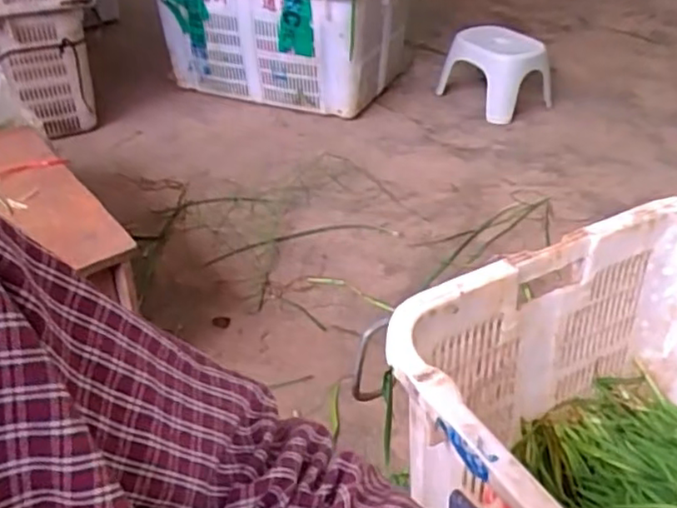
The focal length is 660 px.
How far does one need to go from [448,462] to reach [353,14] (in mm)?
1151

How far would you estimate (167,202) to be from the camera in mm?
1420

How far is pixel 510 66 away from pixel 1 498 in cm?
167.0

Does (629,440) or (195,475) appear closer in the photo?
(195,475)

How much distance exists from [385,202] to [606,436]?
743 millimetres

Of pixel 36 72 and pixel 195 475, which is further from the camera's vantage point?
pixel 36 72

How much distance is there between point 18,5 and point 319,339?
947mm

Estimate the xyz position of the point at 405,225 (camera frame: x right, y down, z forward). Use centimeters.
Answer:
(13.8, -6.0, 135.0)

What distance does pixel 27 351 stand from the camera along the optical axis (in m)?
0.205

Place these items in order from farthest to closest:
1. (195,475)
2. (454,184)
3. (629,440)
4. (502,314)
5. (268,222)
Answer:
(454,184) → (268,222) → (629,440) → (502,314) → (195,475)

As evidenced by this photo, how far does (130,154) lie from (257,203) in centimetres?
42.0

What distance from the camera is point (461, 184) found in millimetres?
1462

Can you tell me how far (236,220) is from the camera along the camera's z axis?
135.5 centimetres

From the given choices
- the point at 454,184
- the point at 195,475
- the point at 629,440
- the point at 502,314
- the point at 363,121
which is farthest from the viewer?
the point at 363,121

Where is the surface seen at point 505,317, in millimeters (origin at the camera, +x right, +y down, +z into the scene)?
(179, 68, 700)

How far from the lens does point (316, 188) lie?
4.713ft

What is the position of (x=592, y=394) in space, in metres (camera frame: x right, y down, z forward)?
(0.336, 0.185, 0.860)

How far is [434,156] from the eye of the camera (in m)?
1.565

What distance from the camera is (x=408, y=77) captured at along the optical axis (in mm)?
1843

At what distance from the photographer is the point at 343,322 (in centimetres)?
113.1

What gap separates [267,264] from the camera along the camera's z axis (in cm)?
122.9

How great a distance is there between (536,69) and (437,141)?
346mm
